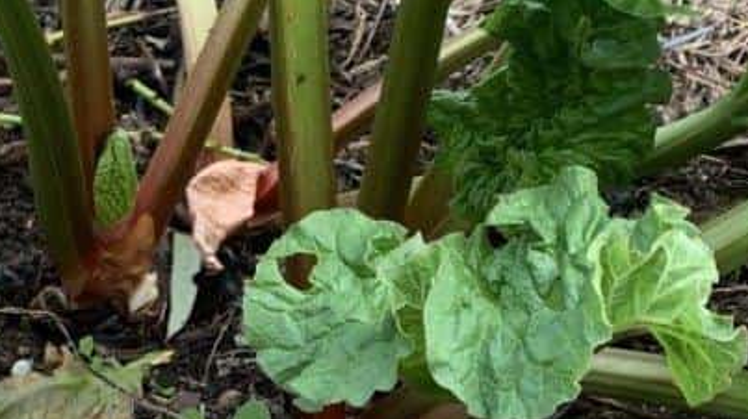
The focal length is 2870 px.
- The large green leaf at pixel column 487, row 304 and pixel column 158, row 310: how much farther off is the second one in centimetres?
- 24.1 cm
- Where along the depth axis is the tan withered leaf at pixel column 54, row 406, counting from the camera in centimetres?
- 115.2 cm
- How far away from the viewer does pixel column 546, row 217 sit in centimetres?
- 97.9 cm
- Now find how far the tan withered leaf at pixel column 54, row 406 is from the large green leaf at pixel column 487, row 304. Report lengths in centimetres.
- 24.2 cm
- What's the depth to pixel column 696, row 364 in centimetres?
- 98.8 cm
- Quick check: how far is pixel column 696, row 364 from pixel column 546, row 217 in centimetres?
- 7.3 cm
